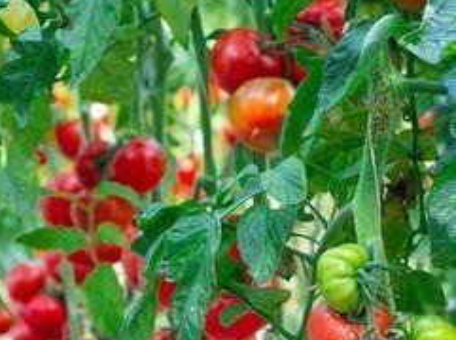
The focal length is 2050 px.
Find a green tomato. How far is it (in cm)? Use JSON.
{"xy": [341, 276], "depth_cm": 130.3}
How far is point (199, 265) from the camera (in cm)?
135.6
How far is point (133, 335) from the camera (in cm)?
147.5
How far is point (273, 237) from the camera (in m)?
1.39
